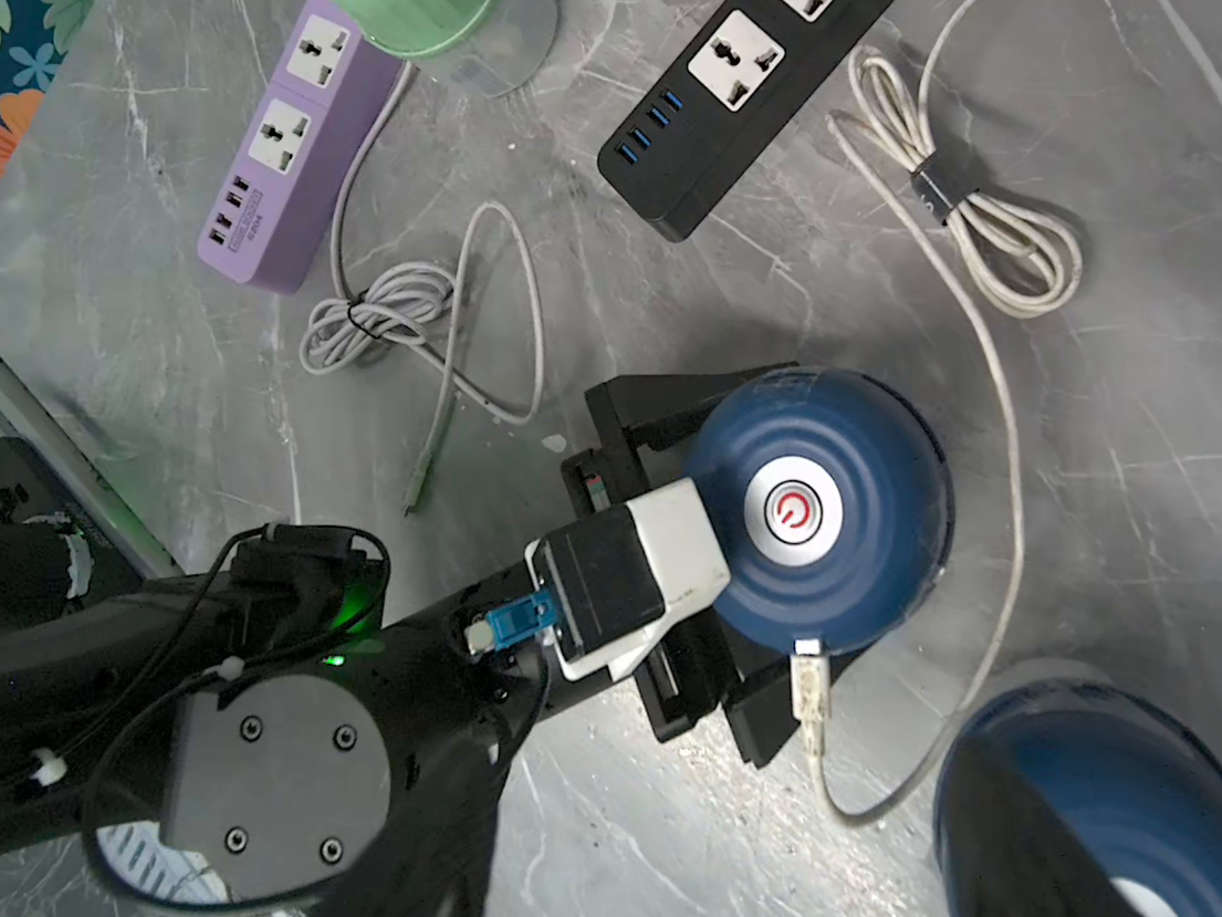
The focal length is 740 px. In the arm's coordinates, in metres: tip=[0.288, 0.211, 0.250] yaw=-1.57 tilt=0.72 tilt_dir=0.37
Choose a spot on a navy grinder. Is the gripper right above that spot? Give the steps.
Navy grinder: at (856, 585)
Spot straight below the gripper: (869, 600)
Error right in the picture ≈ 0.007 m
Error up in the picture ≈ 0.014 m
Picture right, in the arm's axes = (cos(yaw), sin(yaw)) = (cos(-1.57), sin(-1.57)) = (0.001, -1.000)
Picture up, in the arm's axes = (-sin(yaw), cos(yaw)) = (1.000, 0.001)
Move = error right · picture right + error up · picture up = 0.007 · (0.001, -1.000) + 0.014 · (1.000, 0.001) = (0.014, -0.007) m
New position = tip + move = (0.288, 0.211) + (0.014, -0.007) = (0.302, 0.204) m
Length of the move = √(0.014² + (-0.007)²) = 0.016 m
Lined up (within 0.02 m)? 0.016 < 0.02, so yes
